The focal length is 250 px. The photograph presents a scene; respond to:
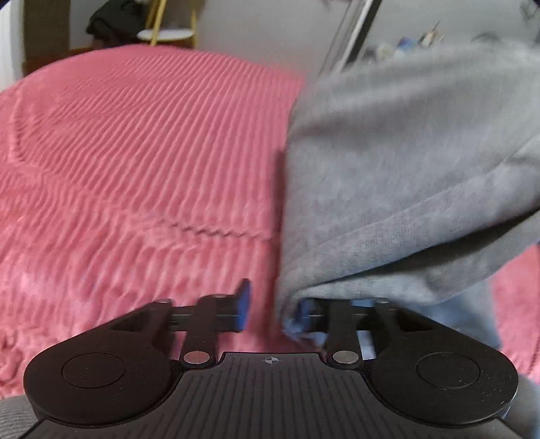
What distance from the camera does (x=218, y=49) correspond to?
1.540 meters

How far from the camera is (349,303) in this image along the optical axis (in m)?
0.096

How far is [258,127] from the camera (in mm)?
327

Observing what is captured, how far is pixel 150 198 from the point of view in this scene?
226 millimetres

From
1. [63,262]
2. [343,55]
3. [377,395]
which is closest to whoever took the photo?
[377,395]

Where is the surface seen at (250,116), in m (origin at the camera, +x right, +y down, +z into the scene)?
(-0.028, -0.152, 0.339)

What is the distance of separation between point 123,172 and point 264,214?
15.8 centimetres

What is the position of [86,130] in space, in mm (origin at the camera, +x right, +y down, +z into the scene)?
(-238, -120, 250)

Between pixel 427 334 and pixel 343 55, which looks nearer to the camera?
pixel 427 334

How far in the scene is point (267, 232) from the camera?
23.2cm

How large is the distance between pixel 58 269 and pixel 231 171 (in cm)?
20.0

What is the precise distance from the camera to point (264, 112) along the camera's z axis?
0.354 m

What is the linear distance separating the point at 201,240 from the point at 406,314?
0.176 m

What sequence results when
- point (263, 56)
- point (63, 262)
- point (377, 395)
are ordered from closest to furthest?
point (377, 395), point (63, 262), point (263, 56)

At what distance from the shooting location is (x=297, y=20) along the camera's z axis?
4.295ft

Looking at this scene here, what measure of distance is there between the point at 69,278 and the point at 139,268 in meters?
0.065

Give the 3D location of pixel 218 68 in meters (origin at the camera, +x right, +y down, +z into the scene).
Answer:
(-0.098, -0.295, 0.415)

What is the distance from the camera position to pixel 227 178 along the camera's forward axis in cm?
26.2

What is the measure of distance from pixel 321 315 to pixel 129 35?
6.559 feet

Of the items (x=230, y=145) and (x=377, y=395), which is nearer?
(x=377, y=395)

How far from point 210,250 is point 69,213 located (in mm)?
149

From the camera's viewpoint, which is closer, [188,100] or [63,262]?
[63,262]

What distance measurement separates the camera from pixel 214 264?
0.672 feet
